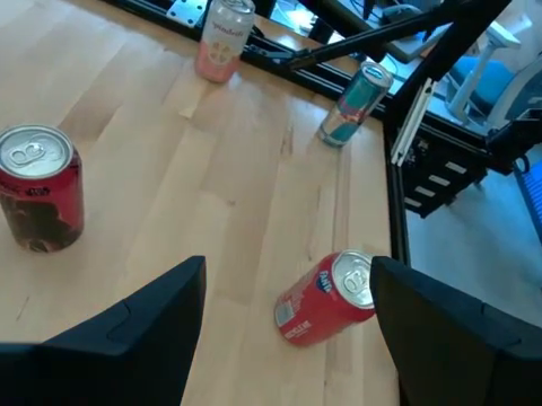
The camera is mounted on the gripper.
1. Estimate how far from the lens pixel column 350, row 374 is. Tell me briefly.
Close to 40.4 centimeters.
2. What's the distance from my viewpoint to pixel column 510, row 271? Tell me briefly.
193.6 centimeters.
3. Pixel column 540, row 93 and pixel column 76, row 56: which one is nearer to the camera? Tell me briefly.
Pixel column 76, row 56, it seems.
